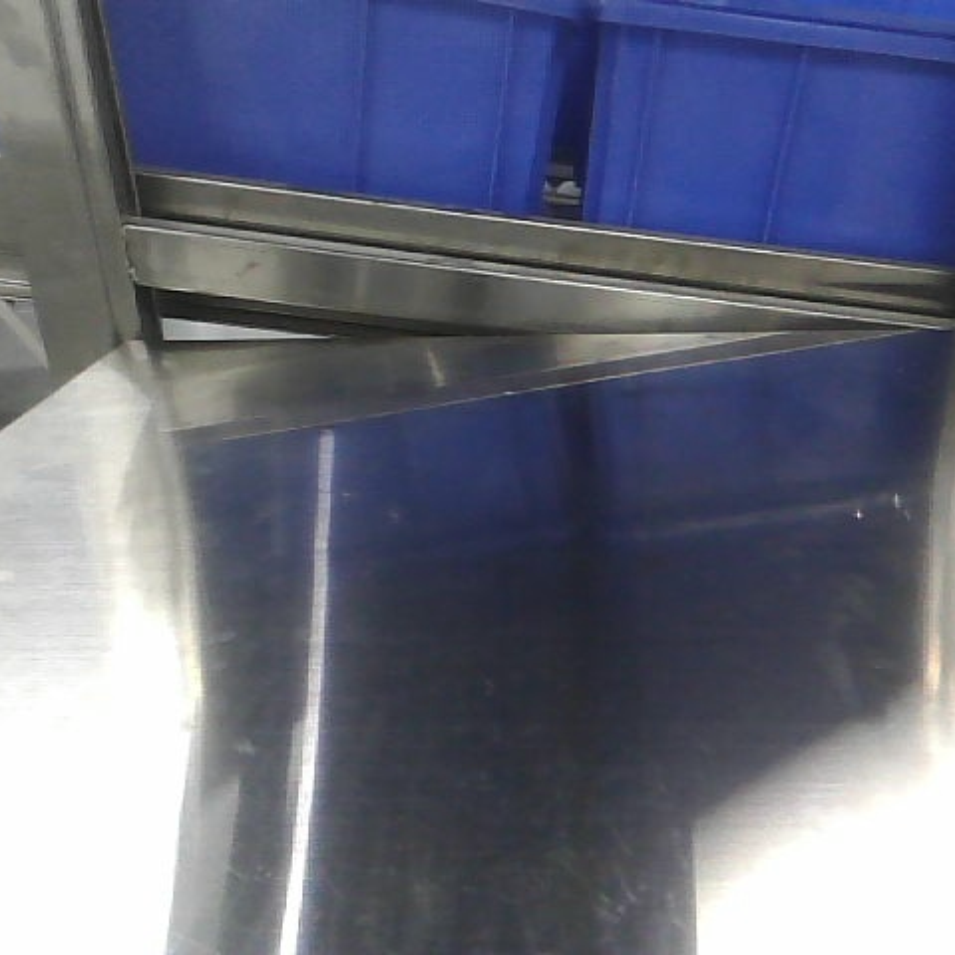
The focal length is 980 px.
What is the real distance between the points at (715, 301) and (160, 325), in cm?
39.7
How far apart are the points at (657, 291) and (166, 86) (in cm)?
37.9
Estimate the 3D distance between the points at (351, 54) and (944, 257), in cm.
45.4
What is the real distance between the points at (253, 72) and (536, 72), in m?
0.200
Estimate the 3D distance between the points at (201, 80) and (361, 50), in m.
0.116
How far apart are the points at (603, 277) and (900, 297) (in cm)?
21.2
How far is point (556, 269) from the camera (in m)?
0.693
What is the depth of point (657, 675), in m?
0.313
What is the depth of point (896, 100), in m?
0.682
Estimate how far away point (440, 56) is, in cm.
69.4
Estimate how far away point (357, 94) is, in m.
0.700
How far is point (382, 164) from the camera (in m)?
0.724
